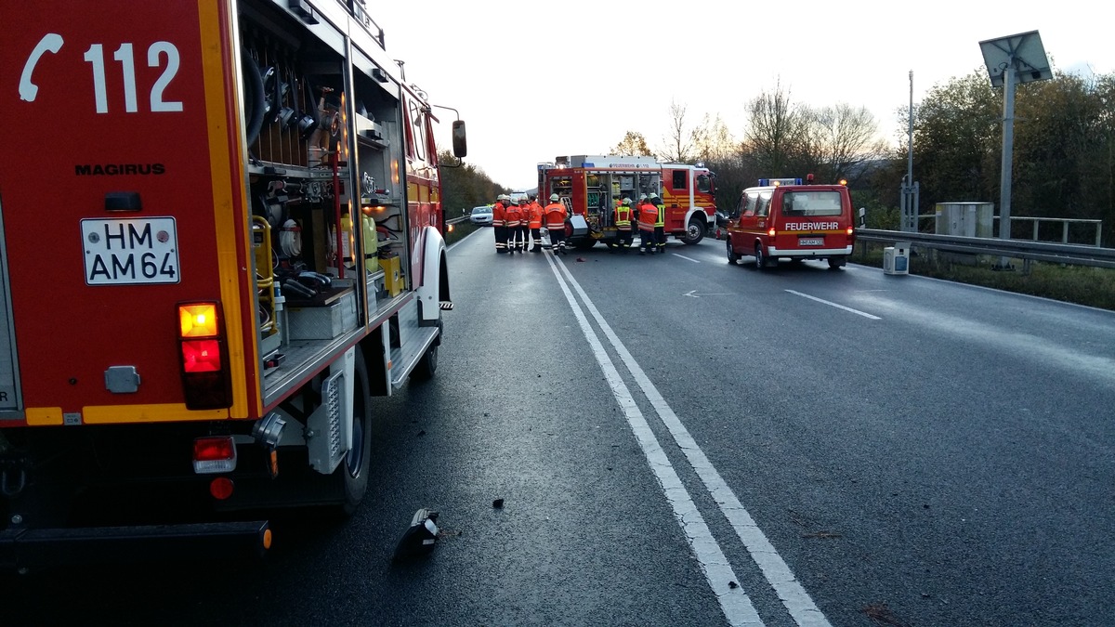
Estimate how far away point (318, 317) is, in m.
4.613
